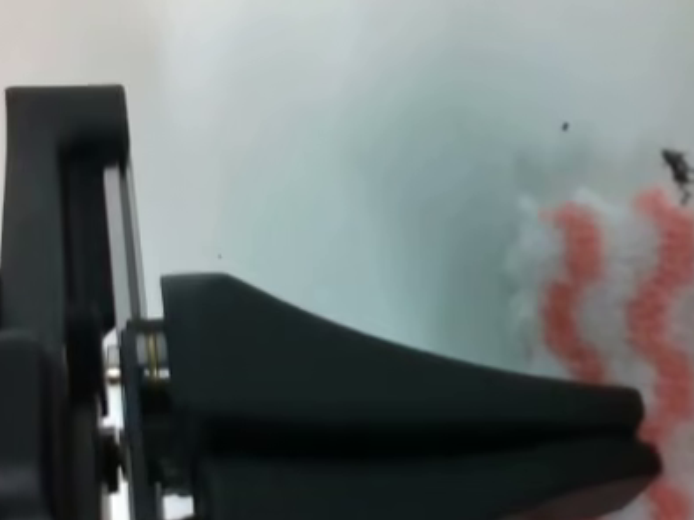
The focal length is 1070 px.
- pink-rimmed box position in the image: Not in frame.
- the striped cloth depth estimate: 0.14 m.
